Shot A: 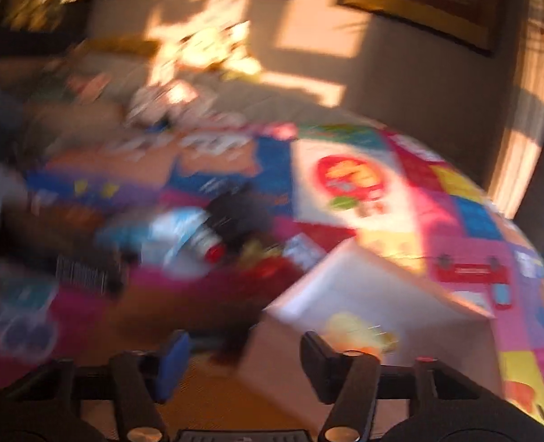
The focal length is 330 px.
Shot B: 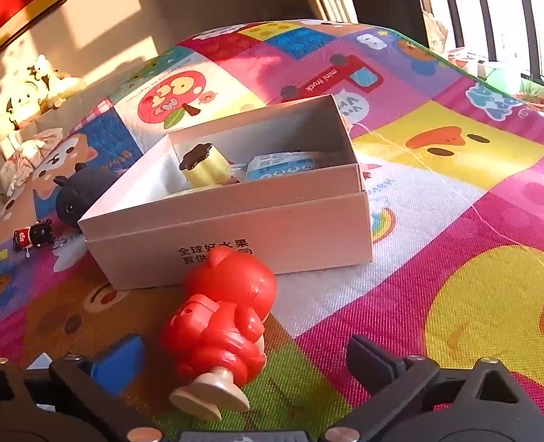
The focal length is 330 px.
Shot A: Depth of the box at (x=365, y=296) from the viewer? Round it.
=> Depth: 15 inches.
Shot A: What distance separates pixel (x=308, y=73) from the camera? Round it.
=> Estimated at 58 inches.
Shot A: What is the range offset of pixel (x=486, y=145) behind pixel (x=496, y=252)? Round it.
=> It's 27 inches deeper.
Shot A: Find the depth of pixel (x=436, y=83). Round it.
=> Estimated at 48 inches.
